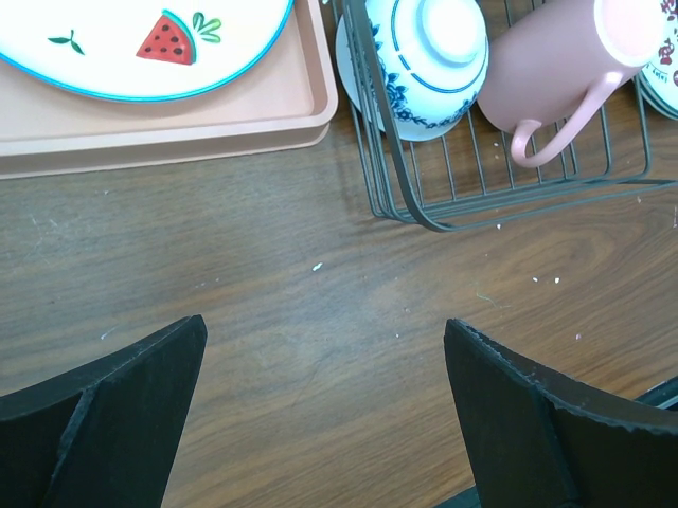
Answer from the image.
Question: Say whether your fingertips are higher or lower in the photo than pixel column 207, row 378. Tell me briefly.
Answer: The fingertips are higher in the photo.

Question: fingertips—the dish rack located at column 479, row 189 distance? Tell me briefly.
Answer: Something like 26.2 centimetres.

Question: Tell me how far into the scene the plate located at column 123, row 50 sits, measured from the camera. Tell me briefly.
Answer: About 24.1 centimetres.

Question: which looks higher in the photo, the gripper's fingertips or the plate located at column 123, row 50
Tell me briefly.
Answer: The plate located at column 123, row 50 is higher in the photo.

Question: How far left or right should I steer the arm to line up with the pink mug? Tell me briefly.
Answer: Around 14.9 centimetres right.

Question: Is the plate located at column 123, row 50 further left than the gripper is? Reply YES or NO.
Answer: YES

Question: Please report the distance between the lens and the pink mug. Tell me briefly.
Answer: Estimated at 26.4 centimetres.

